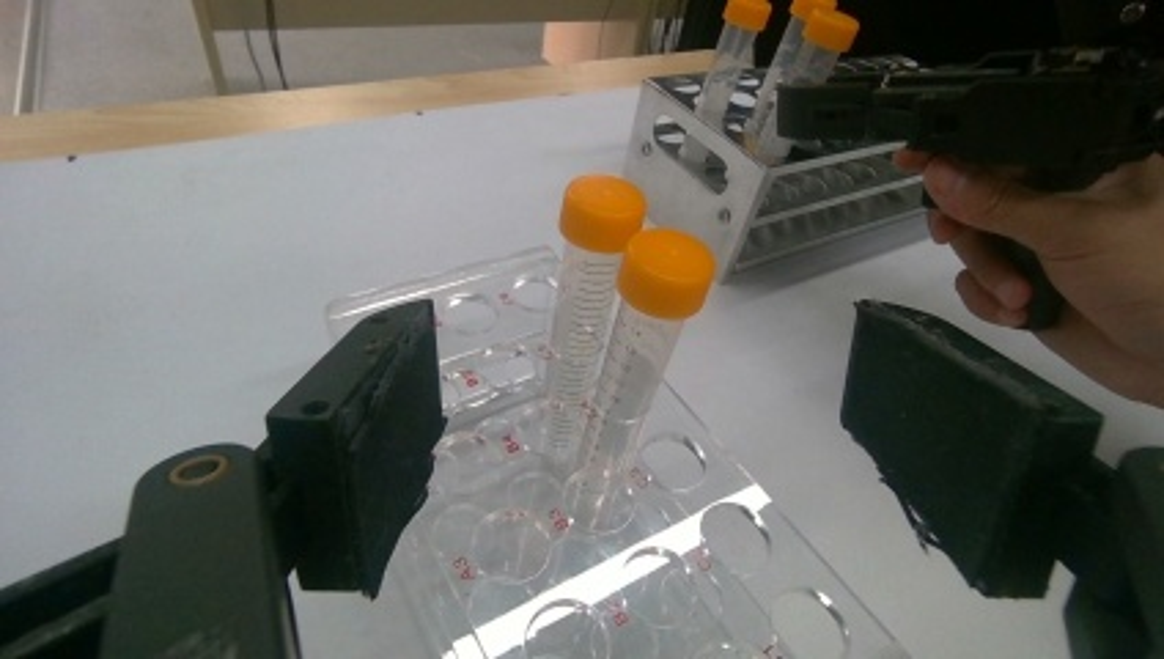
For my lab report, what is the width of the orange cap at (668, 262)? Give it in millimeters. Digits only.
19

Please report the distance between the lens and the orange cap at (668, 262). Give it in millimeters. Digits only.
132

